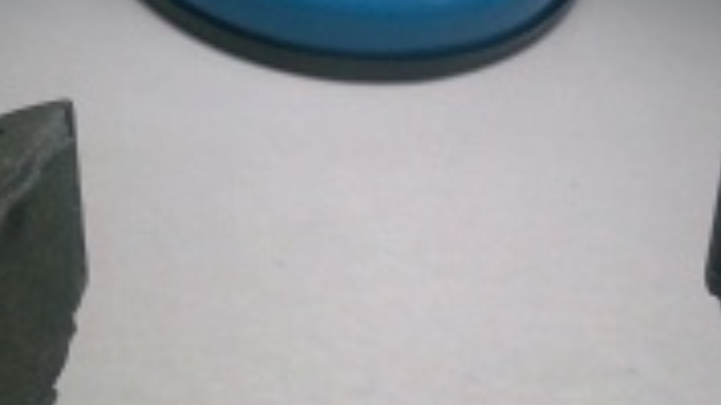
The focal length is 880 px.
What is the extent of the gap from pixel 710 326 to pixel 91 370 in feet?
0.411

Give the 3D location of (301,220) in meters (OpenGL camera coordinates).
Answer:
(-0.013, -0.004, -0.189)

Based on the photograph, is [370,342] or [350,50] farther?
[350,50]

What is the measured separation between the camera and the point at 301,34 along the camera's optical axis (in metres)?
0.209

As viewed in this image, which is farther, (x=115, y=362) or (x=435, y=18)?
(x=435, y=18)

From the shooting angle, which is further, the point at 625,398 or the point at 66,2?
the point at 66,2

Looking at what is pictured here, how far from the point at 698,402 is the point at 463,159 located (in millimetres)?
70

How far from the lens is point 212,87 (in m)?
0.208

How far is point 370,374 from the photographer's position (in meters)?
0.171

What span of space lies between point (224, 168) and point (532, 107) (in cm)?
7.9

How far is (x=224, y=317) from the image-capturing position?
0.568ft

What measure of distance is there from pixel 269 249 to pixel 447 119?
0.190 feet

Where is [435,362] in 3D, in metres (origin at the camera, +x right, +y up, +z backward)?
(0.014, -0.031, -0.174)

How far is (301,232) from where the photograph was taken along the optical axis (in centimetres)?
18.7

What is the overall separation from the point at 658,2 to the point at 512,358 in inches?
5.02

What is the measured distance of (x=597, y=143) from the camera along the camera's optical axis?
215 mm

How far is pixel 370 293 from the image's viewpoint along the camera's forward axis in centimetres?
18.2

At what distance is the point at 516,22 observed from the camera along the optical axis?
0.735ft

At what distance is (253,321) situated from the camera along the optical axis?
173mm

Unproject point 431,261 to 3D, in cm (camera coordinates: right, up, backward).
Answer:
(1.5, -1.2, -18.8)

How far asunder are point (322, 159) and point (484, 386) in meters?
0.062
